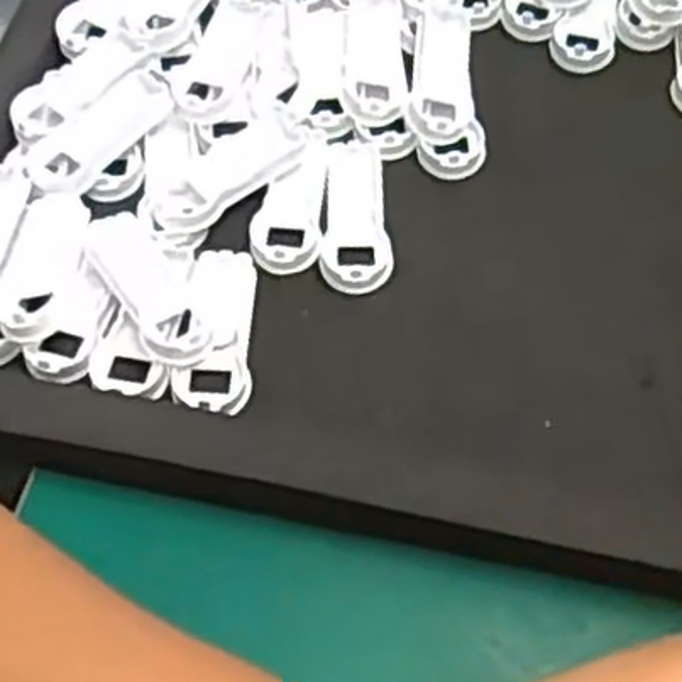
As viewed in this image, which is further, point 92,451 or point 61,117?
point 61,117

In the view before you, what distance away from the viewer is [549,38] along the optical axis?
1.359 feet

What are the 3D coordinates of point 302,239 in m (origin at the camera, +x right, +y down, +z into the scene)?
(-0.013, -0.034, 0.370)

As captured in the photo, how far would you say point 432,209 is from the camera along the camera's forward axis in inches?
15.00

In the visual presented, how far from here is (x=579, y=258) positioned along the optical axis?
370 mm

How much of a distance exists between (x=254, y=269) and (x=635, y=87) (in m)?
0.16

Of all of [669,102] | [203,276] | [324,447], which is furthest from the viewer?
[669,102]

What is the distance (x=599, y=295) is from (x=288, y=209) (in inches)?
4.18

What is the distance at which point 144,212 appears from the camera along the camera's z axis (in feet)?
1.20

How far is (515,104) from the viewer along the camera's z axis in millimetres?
407

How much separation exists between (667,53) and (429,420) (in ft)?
0.59

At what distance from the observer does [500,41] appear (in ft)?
1.38

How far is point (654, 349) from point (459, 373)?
63 millimetres

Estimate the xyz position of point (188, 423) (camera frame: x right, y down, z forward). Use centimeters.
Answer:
(-4.4, 2.3, 32.8)

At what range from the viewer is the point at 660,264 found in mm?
369

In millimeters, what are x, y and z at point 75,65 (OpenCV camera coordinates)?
(-95, -99, 394)

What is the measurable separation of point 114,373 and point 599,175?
0.18 meters

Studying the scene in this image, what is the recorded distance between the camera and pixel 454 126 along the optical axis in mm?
385

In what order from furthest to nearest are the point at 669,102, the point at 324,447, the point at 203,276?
the point at 669,102, the point at 203,276, the point at 324,447

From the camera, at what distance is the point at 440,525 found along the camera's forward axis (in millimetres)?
315

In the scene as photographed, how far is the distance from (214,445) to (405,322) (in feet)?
0.24

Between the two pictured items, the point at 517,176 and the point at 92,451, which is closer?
the point at 92,451

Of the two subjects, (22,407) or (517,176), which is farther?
(517,176)
